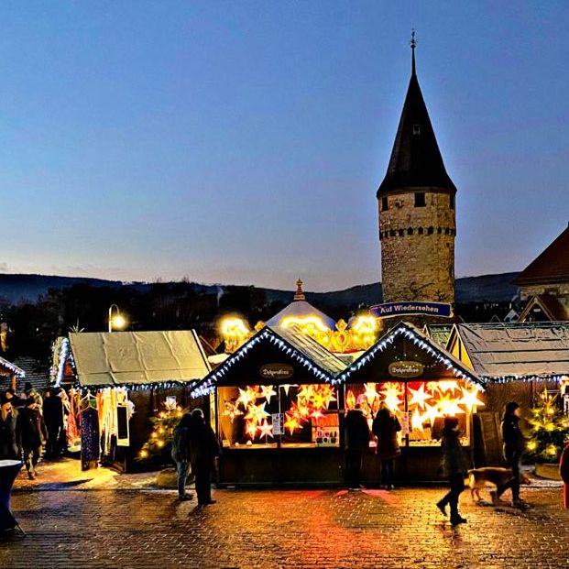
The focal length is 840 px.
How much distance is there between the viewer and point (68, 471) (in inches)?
695

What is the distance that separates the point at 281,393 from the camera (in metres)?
16.6

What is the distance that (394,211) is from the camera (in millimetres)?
57781

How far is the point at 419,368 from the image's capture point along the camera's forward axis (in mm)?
14938

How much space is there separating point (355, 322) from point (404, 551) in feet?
52.7

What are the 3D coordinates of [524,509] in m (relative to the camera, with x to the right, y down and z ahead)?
(3.49, 3.28, 12.20)

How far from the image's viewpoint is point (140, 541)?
10.9 m

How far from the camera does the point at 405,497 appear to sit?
13578 millimetres

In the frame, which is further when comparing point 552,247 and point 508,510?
point 552,247

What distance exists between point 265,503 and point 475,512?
332cm

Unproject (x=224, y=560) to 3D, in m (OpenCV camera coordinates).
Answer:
(-0.71, 3.23, 9.82)

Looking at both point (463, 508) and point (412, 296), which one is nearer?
point (463, 508)

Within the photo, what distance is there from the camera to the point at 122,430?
17.5 meters

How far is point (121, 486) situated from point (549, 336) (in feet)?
30.7

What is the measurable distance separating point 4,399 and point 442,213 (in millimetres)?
44502

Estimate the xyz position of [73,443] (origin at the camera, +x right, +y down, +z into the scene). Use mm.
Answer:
(-5632, 4260, 22406)

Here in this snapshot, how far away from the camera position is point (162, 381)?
17.6 meters

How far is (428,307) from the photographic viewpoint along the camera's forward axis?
167ft

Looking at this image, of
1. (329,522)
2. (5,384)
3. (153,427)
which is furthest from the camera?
(5,384)

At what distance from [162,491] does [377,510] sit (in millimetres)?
4227

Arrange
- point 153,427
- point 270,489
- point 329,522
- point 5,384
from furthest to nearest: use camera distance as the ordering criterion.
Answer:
point 5,384 > point 153,427 > point 270,489 > point 329,522

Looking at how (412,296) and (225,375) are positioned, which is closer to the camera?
(225,375)

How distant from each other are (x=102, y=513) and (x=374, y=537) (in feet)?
14.8
